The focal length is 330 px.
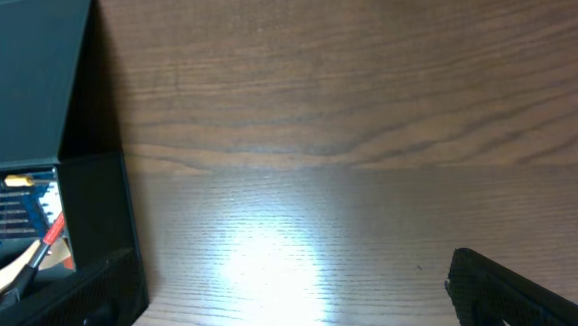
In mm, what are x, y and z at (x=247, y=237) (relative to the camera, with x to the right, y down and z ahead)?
(-42, 76, 337)

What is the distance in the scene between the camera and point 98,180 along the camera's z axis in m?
0.309

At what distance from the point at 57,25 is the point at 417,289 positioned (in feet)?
1.423

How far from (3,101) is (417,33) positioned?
375 mm

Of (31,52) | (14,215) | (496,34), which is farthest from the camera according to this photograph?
(14,215)

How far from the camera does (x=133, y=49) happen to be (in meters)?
0.322

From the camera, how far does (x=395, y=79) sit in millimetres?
288

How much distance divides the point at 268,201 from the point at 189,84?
13.9 cm

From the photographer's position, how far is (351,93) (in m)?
0.296

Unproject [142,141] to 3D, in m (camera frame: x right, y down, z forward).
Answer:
(-0.152, -0.022, 0.338)

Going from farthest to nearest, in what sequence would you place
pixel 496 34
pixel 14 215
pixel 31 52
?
pixel 14 215 > pixel 31 52 > pixel 496 34

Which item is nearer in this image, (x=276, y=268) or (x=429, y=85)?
(x=429, y=85)

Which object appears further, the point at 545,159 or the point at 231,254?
the point at 231,254

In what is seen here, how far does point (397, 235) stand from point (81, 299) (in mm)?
286

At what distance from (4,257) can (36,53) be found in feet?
0.834

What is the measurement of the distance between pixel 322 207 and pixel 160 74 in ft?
0.679

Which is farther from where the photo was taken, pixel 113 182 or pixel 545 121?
pixel 113 182

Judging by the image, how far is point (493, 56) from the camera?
0.272m

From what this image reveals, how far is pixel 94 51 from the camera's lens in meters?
0.329

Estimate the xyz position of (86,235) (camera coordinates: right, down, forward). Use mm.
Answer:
(-181, 64, 291)

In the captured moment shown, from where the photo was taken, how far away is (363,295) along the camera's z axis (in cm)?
32.8

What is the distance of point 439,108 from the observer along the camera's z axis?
0.940 ft

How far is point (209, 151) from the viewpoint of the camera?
1.076 feet
